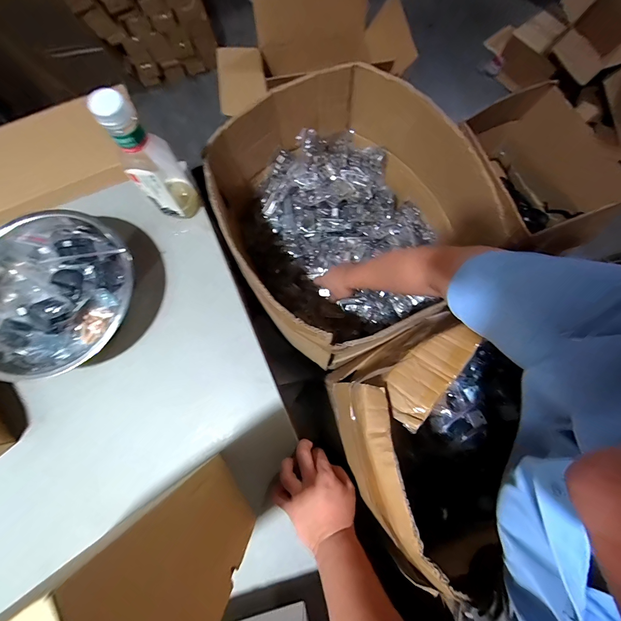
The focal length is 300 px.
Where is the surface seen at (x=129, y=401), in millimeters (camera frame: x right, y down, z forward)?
(-286, 144, 471)

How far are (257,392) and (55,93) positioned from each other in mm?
1996

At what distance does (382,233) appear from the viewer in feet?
2.477

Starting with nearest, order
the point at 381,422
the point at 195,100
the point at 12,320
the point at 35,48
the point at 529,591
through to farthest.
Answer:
1. the point at 529,591
2. the point at 381,422
3. the point at 12,320
4. the point at 35,48
5. the point at 195,100

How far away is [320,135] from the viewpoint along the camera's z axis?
25.97 inches

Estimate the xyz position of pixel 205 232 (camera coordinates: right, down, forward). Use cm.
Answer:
(-18.4, -13.7, 52.2)

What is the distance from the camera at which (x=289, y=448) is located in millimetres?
444

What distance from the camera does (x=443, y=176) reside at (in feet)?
1.799

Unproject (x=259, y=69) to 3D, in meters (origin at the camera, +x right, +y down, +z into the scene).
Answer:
(-0.142, -0.664, 0.821)

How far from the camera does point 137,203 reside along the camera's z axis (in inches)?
21.36

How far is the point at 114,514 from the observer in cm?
41.7

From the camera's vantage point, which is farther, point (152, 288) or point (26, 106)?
point (26, 106)

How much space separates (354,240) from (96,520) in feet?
2.315

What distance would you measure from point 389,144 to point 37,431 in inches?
31.61

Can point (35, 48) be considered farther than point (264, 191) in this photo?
Yes

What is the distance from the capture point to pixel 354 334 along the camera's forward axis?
0.675m

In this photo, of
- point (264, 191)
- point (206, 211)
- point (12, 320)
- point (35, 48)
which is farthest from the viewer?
point (35, 48)

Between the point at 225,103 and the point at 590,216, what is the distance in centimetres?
88.4

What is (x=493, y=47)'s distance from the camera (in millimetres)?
1907

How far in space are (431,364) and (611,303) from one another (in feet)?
0.660

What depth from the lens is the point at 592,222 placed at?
59.6 centimetres

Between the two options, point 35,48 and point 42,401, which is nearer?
point 42,401

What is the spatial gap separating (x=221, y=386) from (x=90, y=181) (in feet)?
2.297
